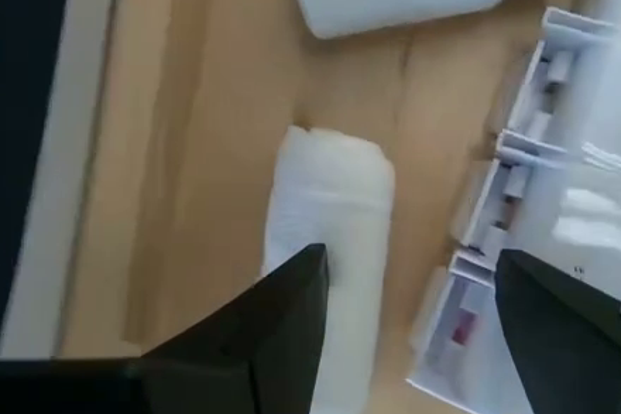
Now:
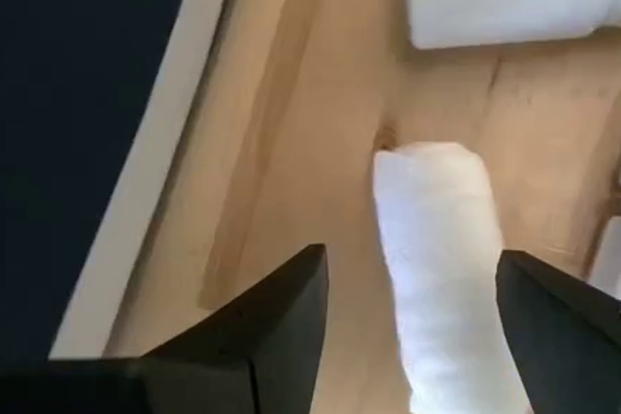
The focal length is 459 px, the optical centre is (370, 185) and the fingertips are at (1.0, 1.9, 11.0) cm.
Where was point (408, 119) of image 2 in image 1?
[320, 111]
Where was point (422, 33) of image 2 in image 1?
[319, 24]
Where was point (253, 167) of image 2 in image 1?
[162, 175]
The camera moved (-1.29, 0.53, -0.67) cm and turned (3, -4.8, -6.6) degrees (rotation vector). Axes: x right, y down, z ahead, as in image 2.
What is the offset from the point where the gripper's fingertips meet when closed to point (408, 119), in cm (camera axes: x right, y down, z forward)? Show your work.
Same point in image 1: (320, 111)
Lens distortion: small
With the camera's turn undone = (320, 111) rotated by (-3, 4.8, 6.6) degrees = (366, 133)
Parallax in x = 366 − 408 = -42 px
Pixels from centre = 366 − 370 = -4 px
Depth = (focal length × move right − pixels from centre × move ahead) ÷ parallax = (459 × (-1.29) − (-4) × (-0.67)) ÷ (-42) = (-592.11 − 2.68) ÷ (-42) = -594.79 ÷ (-42) = 14.2 cm
Right of the camera = (x − centre x) × depth ÷ focal length = (408 − 370) × 14.2 ÷ 459 = 1.2 cm
Down from the camera = (y − centre y) × depth ÷ focal length = (119 − 185) × 14.2 ÷ 459 = -2.0 cm
Offset = (right, down, depth) − fingertips = (1.2, -2.0, 14.2) − (1.0, 1.9, 11.0) = (0.2, -3.9, 3.2) cm
Is that point where the fingertips would close? no
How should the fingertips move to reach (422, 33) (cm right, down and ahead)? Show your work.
Same point in image 1: (319, 24)
Lens distortion: small
With the camera's turn undone = (319, 24) rotated by (-3, 4.8, 6.6) degrees = (375, 49)
Parallax in x = 375 − 422 = -47 px
Pixels from centre = 375 − 370 = 5 px
Depth = (focal length × move right − pixels from centre × move ahead) ÷ parallax = (459 × (-1.29) − 5 × (-0.67)) ÷ (-47) = (-592.11 − (-3.35)) ÷ (-47) = -588.76 ÷ (-47) = 12.5 cm
Right of the camera = (x − centre x) × depth ÷ focal length = (422 − 370) × 12.5 ÷ 459 = 1.4 cm
Down from the camera = (y − centre y) × depth ÷ focal length = (33 − 185) × 12.5 ÷ 459 = -4.1 cm
Offset = (right, down, depth) − fingertips = (1.4, -4.1, 12.5) − (1.0, 1.9, 11.0) = (0.4, -6.0, 1.5) cm
Is that point where the fingertips would close? no
